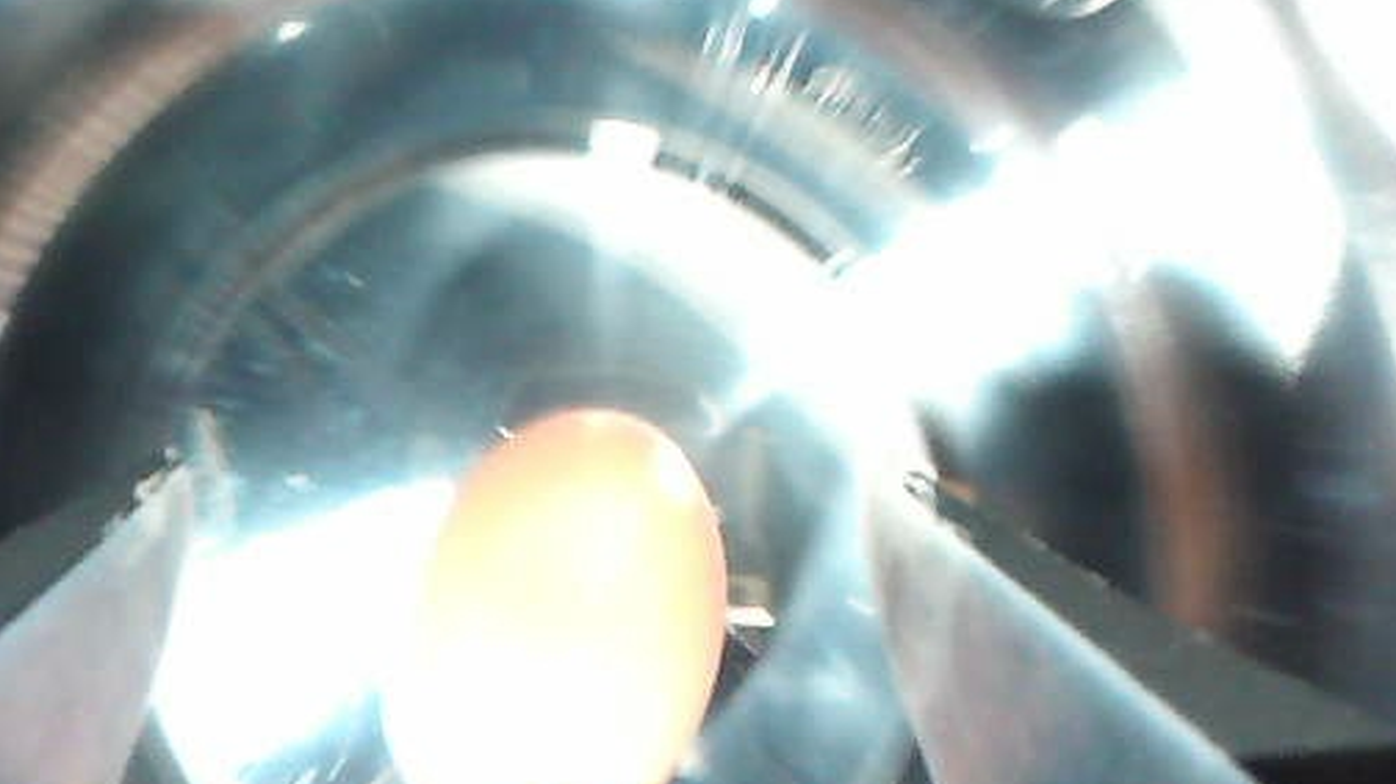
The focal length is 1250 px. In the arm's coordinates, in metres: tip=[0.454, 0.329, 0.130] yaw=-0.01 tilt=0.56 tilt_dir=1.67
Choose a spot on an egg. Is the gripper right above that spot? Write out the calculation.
Egg: at (555, 671)
Going straight down, the gripper lands at: (571, 483)
Gap right in the image ≈ -0.003 m
Gap up in the image ≈ -0.028 m
Image right, in the arm's axes = (cos(yaw), sin(yaw)) = (cos(-0.01), sin(-0.01)) = (1.000, -0.010)
Image up, in the arm's axes = (-sin(yaw), cos(yaw)) = (0.010, 1.000)
Move = gap right × image right + gap up × image up = -0.003 × (1.000, -0.010) + (-0.028) × (0.010, 1.000) = (-0.003, -0.028) m
Target = tip + move = (0.454, 0.329) + (-0.003, -0.028) = (0.451, 0.301) m
Distance to move = √((-0.003)² + (-0.028)²) = 0.028 m
Lined up (within 0.02 m)? 0.028 ≥ 0.02, so no
